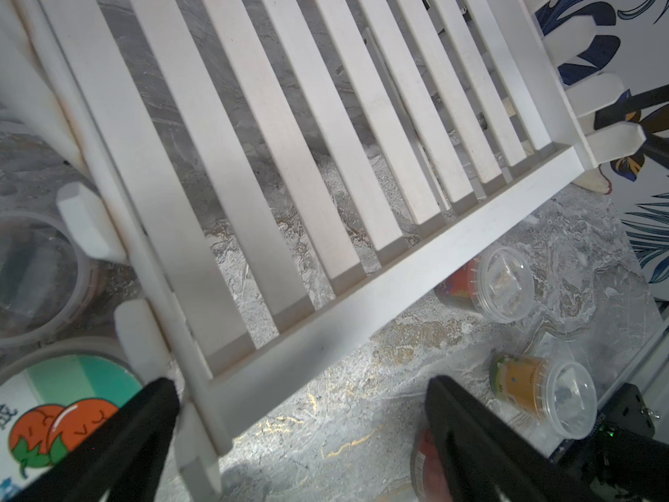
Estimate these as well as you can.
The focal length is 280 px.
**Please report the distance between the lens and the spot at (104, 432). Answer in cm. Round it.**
7 cm.

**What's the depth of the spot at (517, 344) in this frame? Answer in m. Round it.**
0.38 m.

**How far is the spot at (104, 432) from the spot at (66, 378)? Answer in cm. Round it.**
9 cm.

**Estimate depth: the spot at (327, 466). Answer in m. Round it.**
0.26 m.

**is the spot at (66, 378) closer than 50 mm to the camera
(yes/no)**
No.

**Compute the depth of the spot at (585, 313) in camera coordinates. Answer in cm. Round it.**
44 cm.

